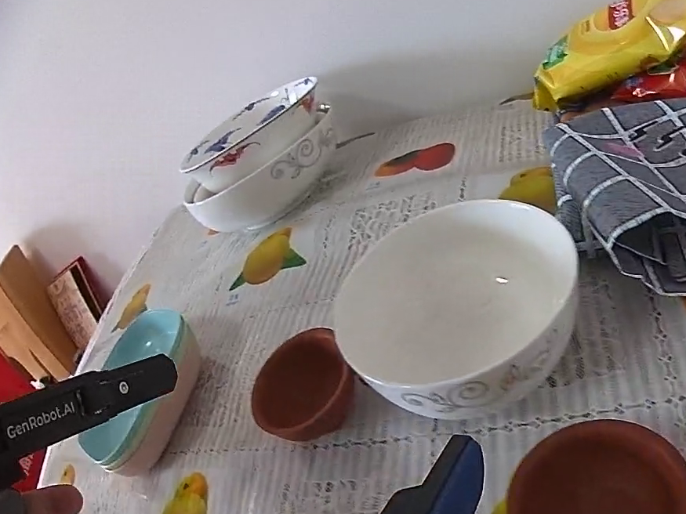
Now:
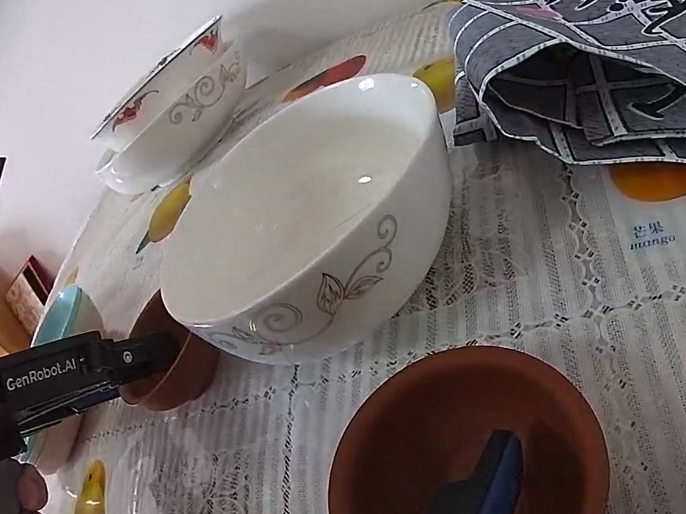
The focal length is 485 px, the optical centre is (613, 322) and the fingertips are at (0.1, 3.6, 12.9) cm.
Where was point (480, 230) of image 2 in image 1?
[586, 332]
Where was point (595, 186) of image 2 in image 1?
[672, 307]
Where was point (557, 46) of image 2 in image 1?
[662, 213]
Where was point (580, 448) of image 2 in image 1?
[677, 489]
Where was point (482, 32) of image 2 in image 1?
[595, 179]
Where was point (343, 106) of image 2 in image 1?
[491, 223]
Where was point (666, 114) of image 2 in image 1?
out of view
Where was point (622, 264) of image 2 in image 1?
out of view
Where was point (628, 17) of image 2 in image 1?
out of view
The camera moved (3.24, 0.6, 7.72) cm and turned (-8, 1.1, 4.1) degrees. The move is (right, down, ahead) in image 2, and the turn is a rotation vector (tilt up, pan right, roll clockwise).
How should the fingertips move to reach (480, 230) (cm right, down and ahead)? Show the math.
Match in image 1: (586, 332)
Lens distortion: small
Corrected for the turn = (586, 332) rotated by (8, -1.1, -4.1) degrees = (575, 266)
Disparity in x = 575 - 480 = 95 px
Pixels from centre = 575 - 613 = -38 px
Depth = (focal length × move right - pixels from centre × move ahead) / disparity = (485 × 3.24 - (-38) × 7.72) / 95 = (1571.4 - (-293.36)) / 95 = 1864.76 / 95 = 19.6 cm
Right of the camera ≈ -5.6 cm
Down from the camera ≈ -3.9 cm
From the fingertips = (right, down, depth) - fingertips = (-5.6, -3.9, 19.6) - (0.1, 3.6, 12.9) = (-5.7, -7.5, 6.7) cm
Would the fingertips close on that exact spot? no
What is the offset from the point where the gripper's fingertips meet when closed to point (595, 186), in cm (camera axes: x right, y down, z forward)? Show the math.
Match in image 1: (672, 307)
Lens distortion: small
Corrected for the turn = (672, 307) rotated by (8, -1.1, -4.1) degrees = (660, 235)
Disparity in x = 660 - 595 = 65 px
Pixels from centre = 660 - 613 = 47 px
Depth = (focal length × move right - pixels from centre × move ahead) / disparity = (485 × 3.24 - 47 × 7.72) / 65 = (1571.4 - 362.84) / 65 = 1208.56 / 65 = 18.6 cm
Right of the camera = (x - centre x) × depth / focal length = (595 - 613) × 18.6 / 485 = -0.7 cm
Down from the camera = (y - centre y) × depth / focal length = (186 - 322) × 18.6 / 485 = -5.2 cm
From the fingertips = (right, down, depth) - fingertips = (-0.7, -5.2, 18.6) - (0.1, 3.6, 12.9) = (-0.8, -8.8, 5.7) cm
Would the fingertips close on that exact spot? no
